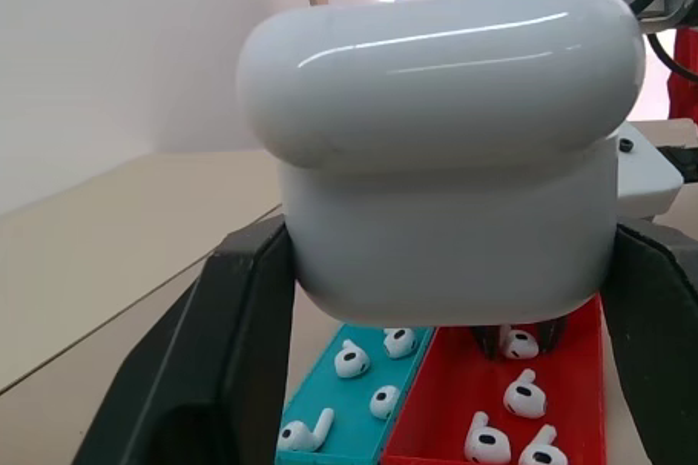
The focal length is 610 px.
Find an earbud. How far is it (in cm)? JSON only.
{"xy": [487, 445], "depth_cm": 23.0}
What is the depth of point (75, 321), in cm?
42.4
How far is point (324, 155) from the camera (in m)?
0.079
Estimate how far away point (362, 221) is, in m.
0.088
